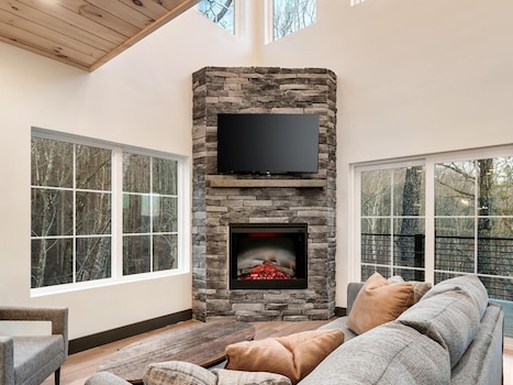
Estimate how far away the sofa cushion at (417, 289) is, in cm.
214.5
